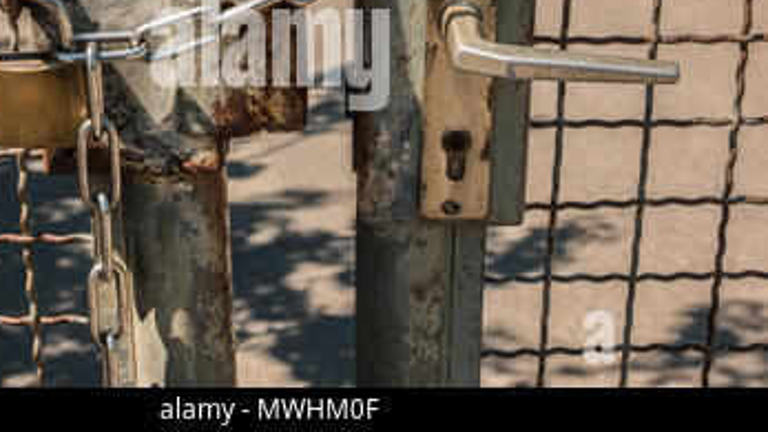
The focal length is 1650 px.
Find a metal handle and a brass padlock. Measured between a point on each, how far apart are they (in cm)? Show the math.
Metal handle: pixel (538, 58), depth: about 96.7 cm
Brass padlock: pixel (32, 83), depth: about 98.9 cm
Gap in the image plane: about 30.1 cm
Depth gap = 98.9 - 96.7 = 2.2 cm
Total distance = sqrt(gap in the image plane^2 + depth gap^2) = sqrt(30.1^2 + 2.2^2) = 30.2 cm
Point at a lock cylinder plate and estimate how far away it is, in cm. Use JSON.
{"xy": [457, 100], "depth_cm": 103.9}
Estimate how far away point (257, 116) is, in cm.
101.4
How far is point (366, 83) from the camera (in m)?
1.040
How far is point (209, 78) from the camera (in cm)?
99.7
